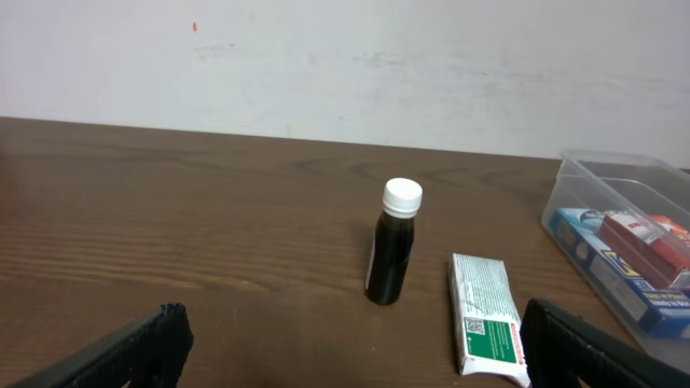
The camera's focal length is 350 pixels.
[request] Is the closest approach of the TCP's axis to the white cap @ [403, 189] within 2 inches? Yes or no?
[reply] No.
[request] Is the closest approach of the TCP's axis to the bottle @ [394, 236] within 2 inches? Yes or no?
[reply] No.
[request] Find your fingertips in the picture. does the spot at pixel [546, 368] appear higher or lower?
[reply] Lower.
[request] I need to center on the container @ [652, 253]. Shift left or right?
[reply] right
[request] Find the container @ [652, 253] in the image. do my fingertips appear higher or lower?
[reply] Lower.
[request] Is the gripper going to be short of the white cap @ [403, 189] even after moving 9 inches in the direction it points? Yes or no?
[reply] No.
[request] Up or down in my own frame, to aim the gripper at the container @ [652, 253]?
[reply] down
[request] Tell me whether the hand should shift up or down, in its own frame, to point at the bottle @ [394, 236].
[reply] down
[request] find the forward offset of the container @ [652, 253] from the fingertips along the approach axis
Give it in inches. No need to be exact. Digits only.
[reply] 7
